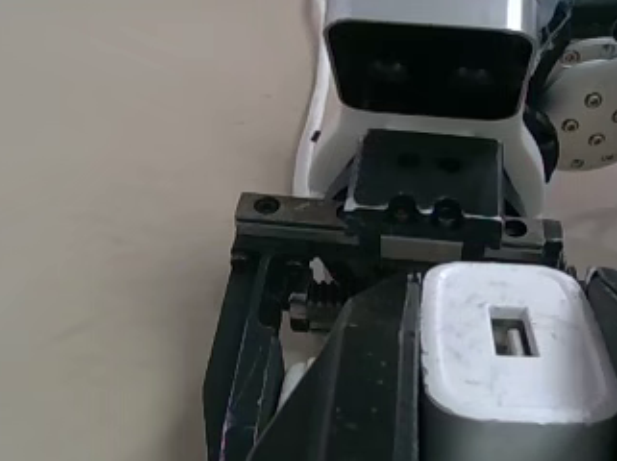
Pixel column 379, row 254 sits 6.8 in from the camera.
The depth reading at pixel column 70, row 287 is 9.8 in.
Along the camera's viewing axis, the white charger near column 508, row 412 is 3.0 in out.
